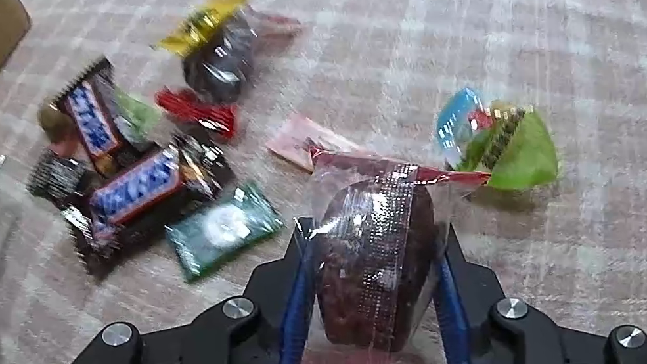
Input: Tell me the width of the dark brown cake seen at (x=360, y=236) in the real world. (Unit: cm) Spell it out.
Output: Three centimetres
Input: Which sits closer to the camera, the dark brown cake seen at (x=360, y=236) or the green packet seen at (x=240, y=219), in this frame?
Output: The dark brown cake
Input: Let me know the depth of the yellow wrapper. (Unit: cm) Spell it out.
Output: Seventeen centimetres
